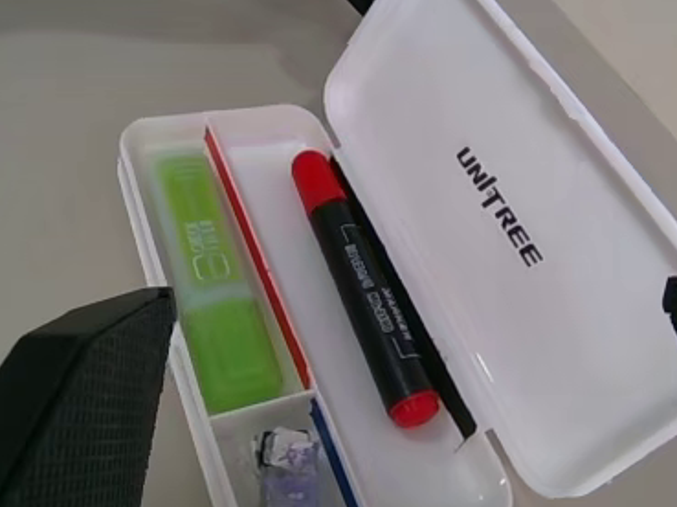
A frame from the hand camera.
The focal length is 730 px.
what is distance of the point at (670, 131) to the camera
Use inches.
16.8
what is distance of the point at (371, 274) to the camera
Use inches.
10.6
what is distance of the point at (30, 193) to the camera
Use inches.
10.8
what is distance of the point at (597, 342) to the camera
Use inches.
8.5
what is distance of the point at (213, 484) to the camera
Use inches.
8.8
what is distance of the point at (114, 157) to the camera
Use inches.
11.6
